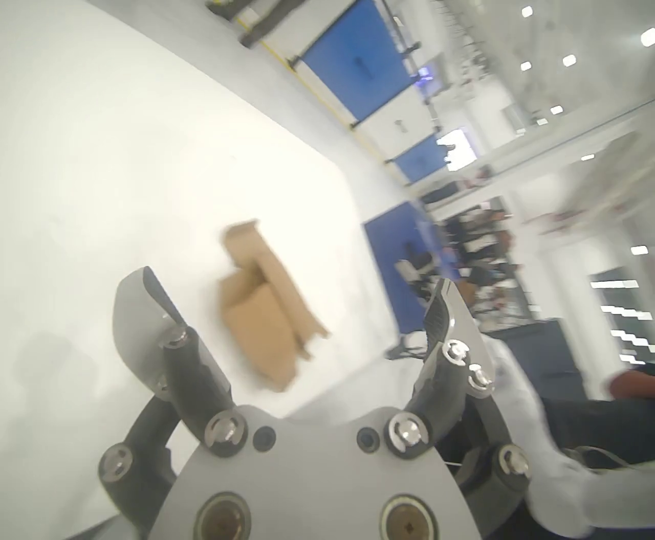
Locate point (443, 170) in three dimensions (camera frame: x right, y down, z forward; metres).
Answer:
(2.542, -2.026, 4.848)

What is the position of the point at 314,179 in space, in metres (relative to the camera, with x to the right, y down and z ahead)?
(-0.008, -0.241, 0.647)

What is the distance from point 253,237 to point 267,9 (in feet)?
10.126

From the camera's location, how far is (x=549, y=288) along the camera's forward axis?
5.203 meters

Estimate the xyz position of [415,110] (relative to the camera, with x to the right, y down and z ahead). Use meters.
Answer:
(1.469, -2.407, 3.574)

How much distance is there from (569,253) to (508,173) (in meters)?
2.433

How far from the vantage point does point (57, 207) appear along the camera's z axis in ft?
0.662

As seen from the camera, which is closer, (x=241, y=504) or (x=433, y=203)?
(x=241, y=504)

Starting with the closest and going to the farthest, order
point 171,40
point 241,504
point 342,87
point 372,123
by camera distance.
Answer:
point 241,504
point 171,40
point 342,87
point 372,123

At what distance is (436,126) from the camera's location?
3.928m

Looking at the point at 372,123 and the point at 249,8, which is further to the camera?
the point at 372,123

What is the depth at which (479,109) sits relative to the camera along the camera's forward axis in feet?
17.599

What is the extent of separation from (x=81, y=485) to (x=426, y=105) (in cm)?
462.3

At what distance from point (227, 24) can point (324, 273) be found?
279.2cm

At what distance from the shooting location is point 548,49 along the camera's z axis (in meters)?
3.801

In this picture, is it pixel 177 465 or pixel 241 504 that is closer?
pixel 241 504

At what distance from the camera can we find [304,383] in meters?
0.360

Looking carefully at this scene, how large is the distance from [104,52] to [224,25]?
2.560 m

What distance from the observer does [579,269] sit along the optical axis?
5.010m

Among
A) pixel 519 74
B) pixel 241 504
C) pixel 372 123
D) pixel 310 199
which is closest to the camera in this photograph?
pixel 241 504

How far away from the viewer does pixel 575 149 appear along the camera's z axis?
13.444 ft

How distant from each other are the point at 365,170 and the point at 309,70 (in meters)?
1.454

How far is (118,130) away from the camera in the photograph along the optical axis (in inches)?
10.73
